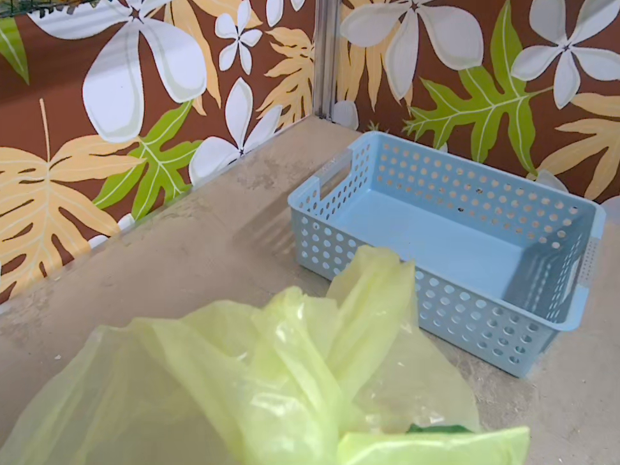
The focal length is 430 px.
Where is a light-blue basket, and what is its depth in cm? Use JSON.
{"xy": [500, 239], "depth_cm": 56.4}
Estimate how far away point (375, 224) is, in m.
0.578
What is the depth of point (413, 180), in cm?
59.1
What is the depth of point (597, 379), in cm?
41.8
